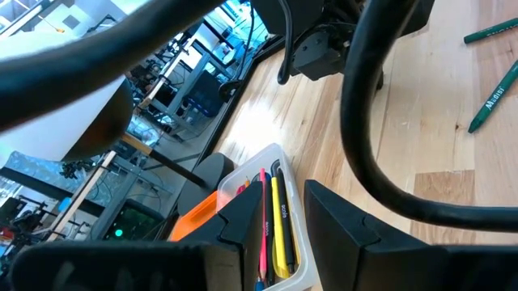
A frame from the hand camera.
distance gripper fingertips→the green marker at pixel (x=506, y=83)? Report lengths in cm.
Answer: 26.3 centimeters
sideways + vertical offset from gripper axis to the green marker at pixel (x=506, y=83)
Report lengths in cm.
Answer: right: 21.5 centimeters, then up: 3.0 centimeters
